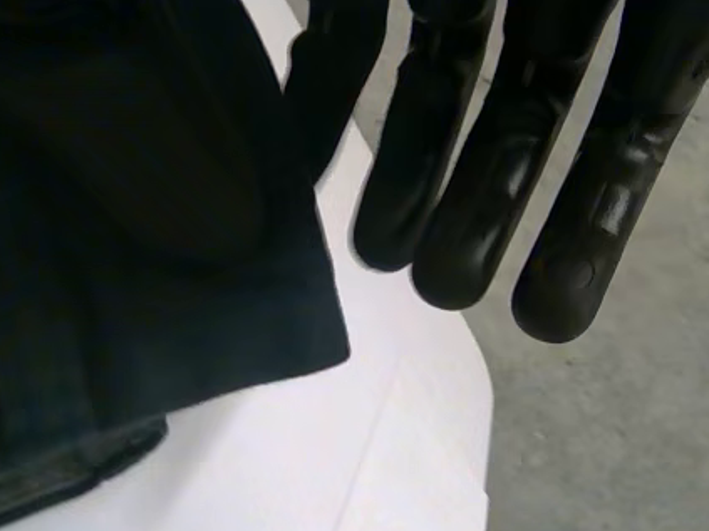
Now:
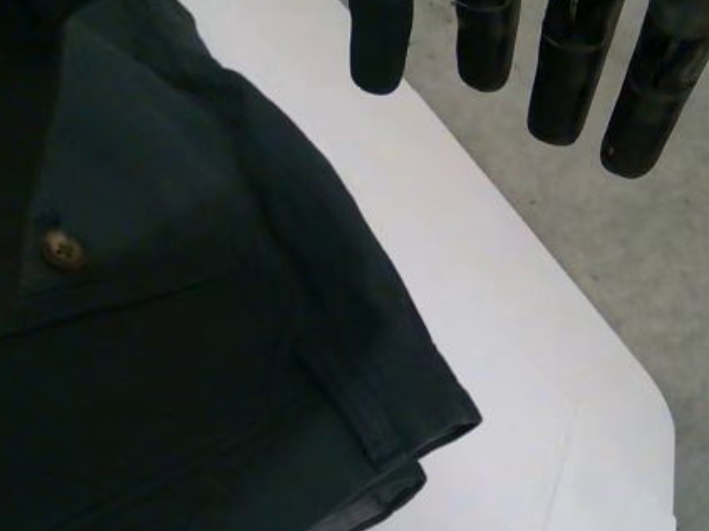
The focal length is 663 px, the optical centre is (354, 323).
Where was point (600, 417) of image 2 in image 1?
[422, 375]
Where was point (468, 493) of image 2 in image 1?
[245, 451]
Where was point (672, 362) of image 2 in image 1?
[500, 327]
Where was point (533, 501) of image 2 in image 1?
[333, 468]
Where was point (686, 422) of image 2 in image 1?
[503, 394]
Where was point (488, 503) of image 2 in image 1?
[272, 467]
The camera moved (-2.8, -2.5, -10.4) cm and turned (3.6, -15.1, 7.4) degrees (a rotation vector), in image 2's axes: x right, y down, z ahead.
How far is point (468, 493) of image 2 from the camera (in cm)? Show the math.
Same point in image 1: (245, 451)
Lens distortion: small
Corrected for the turn = (245, 451) rotated by (-3.6, 15.1, -7.4) degrees = (441, 496)
Shift in x = 441 - 468 = -27 px
Pixels from centre = 441 - 354 = 87 px
Depth = (focal length × move right - pixels from centre × move ahead) / shift = (663 × (-2.8) - 87 × (-10.4)) / (-27) = (-1856.4 - (-904.8)) / (-27) = -951.6 / (-27) = 35.2 cm
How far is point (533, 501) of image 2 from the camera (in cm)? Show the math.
Same point in image 1: (333, 468)
Lens distortion: small
Corrected for the turn = (333, 468) rotated by (-3.6, 15.1, -7.4) degrees = (534, 508)
Shift in y = 508 - 501 = 7 px, too small to triangulate
Estimated depth ≈ 38.5 cm
